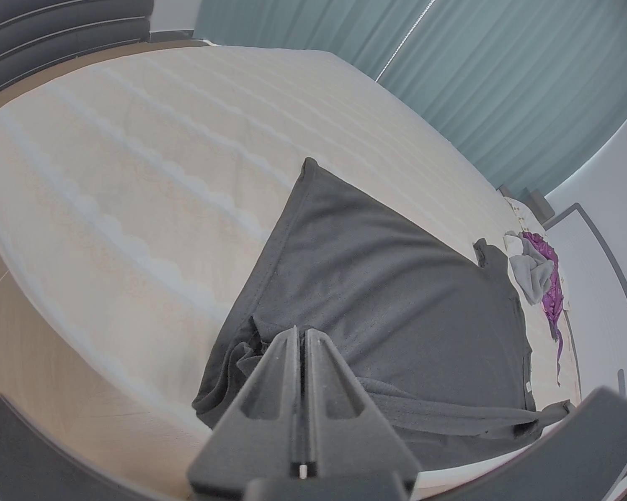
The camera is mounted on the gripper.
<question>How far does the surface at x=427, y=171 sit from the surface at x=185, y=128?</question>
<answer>54.6 centimetres</answer>
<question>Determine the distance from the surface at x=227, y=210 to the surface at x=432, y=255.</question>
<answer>27.5 centimetres</answer>
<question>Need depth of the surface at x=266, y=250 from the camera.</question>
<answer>17.9 centimetres</answer>
